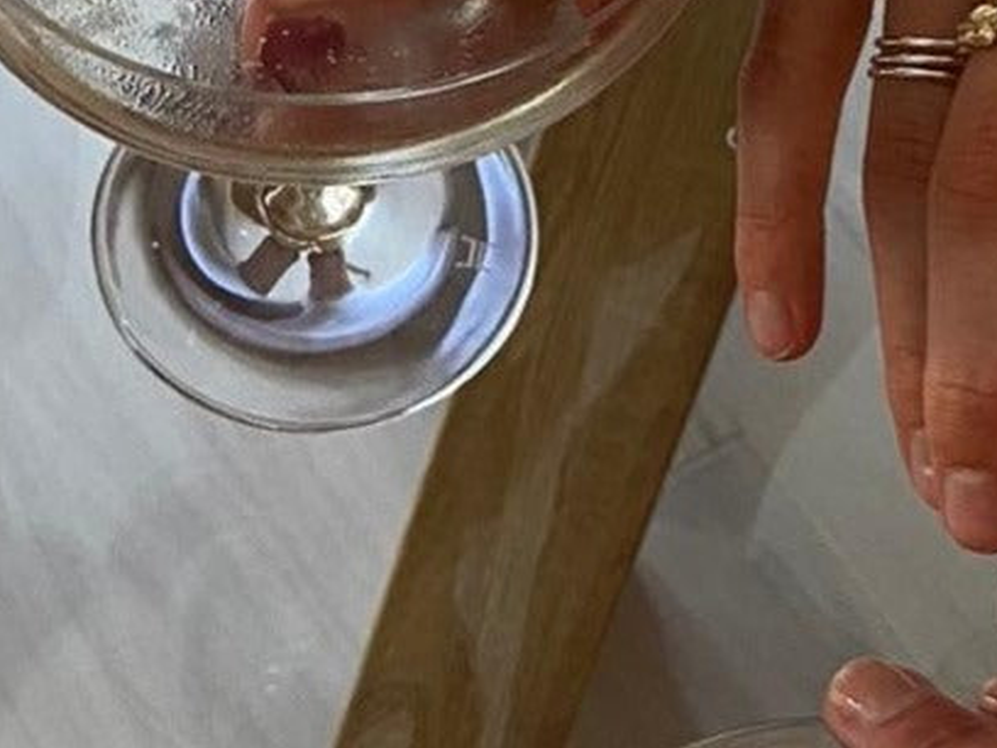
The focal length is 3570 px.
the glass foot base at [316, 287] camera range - 59 cm
